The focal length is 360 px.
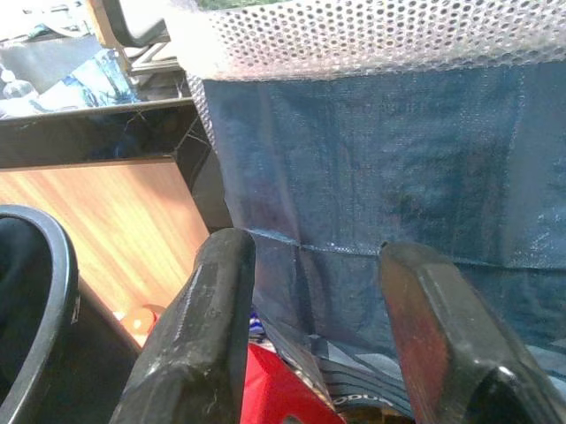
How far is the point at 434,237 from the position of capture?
0.36 metres

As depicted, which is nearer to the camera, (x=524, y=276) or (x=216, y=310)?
(x=216, y=310)

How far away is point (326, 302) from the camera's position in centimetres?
46.9

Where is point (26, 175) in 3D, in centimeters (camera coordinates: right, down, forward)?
(-49.8, -6.7, 66.4)

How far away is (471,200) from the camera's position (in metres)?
0.33

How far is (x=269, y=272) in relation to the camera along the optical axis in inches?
19.60

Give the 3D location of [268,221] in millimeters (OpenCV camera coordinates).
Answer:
(-22, 14, 434)

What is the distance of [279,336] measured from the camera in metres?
0.61

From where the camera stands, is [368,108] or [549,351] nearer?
[368,108]

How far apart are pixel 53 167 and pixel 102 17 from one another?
1.100 ft

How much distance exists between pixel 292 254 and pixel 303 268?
24 millimetres

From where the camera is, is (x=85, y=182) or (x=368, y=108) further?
(x=85, y=182)

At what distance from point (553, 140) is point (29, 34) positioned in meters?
1.20

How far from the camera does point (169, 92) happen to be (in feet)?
1.66

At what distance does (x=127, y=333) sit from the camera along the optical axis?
0.28 m

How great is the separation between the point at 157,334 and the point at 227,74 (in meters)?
0.30

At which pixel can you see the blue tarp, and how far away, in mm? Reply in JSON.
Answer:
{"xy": [380, 168], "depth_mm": 339}

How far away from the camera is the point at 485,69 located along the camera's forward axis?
26.6cm
